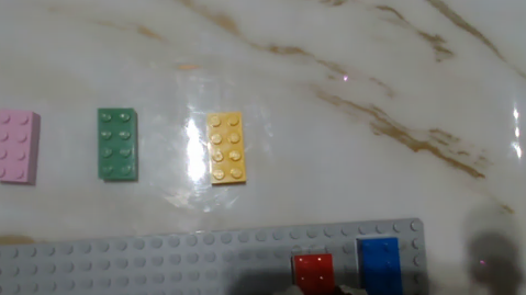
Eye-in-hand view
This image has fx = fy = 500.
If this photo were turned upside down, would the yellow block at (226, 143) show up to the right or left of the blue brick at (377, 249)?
right
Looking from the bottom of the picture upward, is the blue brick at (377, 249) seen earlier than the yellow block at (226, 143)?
yes
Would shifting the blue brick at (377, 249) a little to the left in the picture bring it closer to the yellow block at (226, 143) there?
yes
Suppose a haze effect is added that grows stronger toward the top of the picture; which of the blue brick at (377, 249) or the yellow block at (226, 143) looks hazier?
the yellow block
